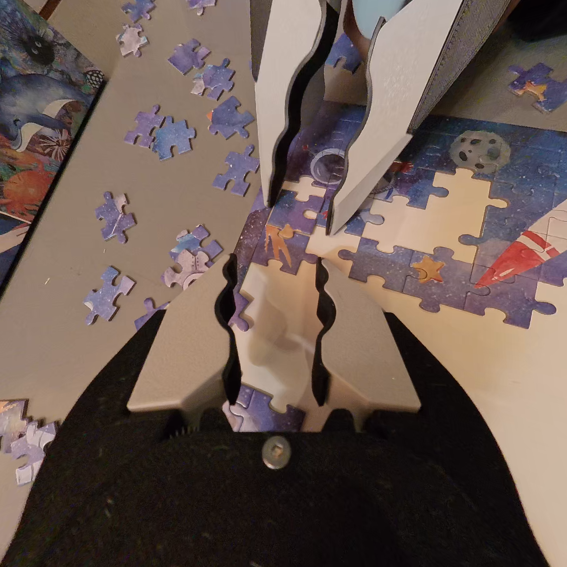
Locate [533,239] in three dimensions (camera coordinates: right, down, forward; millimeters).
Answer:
(140, -24, 139)

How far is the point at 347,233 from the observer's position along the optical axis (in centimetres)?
15.7

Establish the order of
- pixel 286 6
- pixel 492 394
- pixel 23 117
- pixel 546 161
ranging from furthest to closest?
pixel 23 117, pixel 546 161, pixel 492 394, pixel 286 6

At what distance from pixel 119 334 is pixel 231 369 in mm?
134

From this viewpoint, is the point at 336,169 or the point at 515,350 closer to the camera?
the point at 515,350

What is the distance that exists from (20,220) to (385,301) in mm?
275

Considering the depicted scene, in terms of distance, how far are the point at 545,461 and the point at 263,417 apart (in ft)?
0.44

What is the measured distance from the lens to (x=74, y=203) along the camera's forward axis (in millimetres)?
199

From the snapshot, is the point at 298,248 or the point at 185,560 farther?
the point at 298,248

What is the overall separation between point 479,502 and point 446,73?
13.1 cm

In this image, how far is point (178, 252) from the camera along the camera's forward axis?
0.568ft

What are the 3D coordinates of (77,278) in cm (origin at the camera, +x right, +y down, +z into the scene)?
(-15.3, -0.3, 18.1)

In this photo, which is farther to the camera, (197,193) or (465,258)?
(197,193)

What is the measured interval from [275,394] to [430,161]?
17.5 cm

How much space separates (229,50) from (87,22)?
0.17 meters

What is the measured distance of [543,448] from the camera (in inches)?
4.59

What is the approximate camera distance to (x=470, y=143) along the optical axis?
15.8cm

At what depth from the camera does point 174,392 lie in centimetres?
6.5

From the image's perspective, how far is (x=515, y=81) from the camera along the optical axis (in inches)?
6.45

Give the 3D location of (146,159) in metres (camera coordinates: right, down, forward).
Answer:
(-0.111, -0.100, 0.198)

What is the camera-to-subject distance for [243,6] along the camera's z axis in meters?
0.22

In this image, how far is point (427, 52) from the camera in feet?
0.30

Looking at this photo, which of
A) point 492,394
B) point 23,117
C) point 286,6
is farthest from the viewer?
point 23,117
